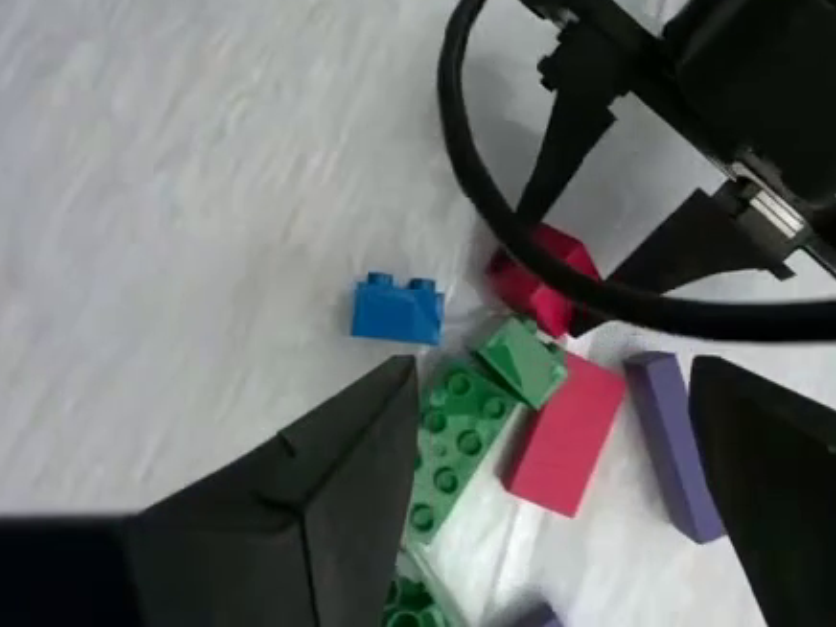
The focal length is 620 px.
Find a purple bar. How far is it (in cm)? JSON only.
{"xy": [654, 374], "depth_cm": 25.5}
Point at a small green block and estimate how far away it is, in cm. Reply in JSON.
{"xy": [522, 359], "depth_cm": 23.2}
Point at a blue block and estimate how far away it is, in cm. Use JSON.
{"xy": [399, 311], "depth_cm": 22.3}
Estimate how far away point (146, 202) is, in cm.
23.8
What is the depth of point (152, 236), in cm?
23.8
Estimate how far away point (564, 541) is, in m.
0.262
